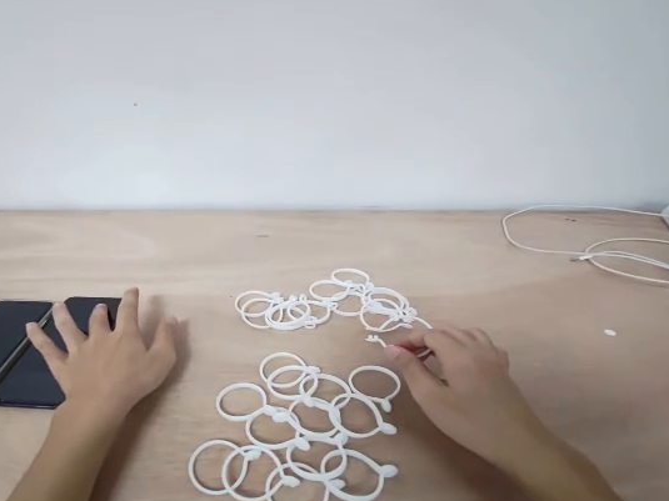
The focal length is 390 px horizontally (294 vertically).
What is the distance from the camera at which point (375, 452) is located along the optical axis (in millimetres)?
297

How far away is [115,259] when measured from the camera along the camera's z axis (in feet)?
1.56

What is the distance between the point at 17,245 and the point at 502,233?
70.9 cm

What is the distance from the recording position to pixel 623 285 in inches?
20.80

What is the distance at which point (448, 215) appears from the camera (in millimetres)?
646

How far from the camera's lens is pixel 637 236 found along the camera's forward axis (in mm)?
636

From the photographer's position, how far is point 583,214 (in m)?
0.68

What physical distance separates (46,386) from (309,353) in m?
0.24

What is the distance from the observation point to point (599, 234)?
24.86 inches

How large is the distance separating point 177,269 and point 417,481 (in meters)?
0.37

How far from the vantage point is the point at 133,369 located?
28.3 centimetres

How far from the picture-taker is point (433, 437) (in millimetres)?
312

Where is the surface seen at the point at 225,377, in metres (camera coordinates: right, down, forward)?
(-0.100, 0.153, 0.333)

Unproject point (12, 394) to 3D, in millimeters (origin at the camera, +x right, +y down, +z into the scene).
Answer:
(-283, 169, 282)

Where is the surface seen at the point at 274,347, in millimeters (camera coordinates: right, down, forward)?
(-61, 126, 371)
